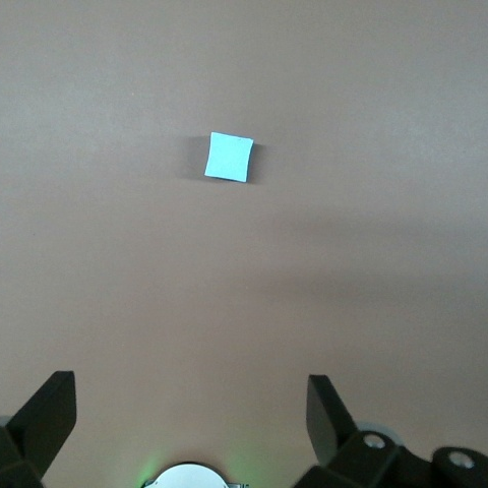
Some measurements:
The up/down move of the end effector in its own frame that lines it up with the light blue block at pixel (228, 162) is 0.146 m up.
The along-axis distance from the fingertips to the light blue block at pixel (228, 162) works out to 0.388 m.
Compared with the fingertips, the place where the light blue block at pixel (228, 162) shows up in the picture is higher.
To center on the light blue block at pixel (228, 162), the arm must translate right.
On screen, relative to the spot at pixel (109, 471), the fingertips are higher.
